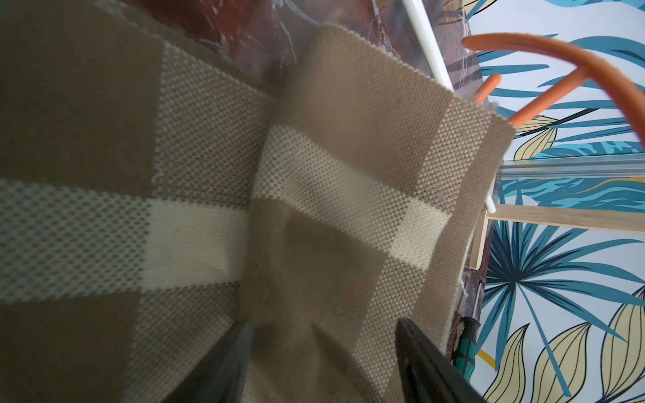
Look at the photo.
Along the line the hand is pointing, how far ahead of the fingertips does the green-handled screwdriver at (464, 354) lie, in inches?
Around 6in to go.
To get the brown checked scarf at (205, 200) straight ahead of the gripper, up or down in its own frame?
It's up in the gripper's frame.
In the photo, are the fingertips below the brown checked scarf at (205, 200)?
Yes.
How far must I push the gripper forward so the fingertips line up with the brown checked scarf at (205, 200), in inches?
1in more.
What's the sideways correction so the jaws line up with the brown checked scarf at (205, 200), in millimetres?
49mm left, more or less.
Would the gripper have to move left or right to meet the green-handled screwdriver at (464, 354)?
From what I can see, right.
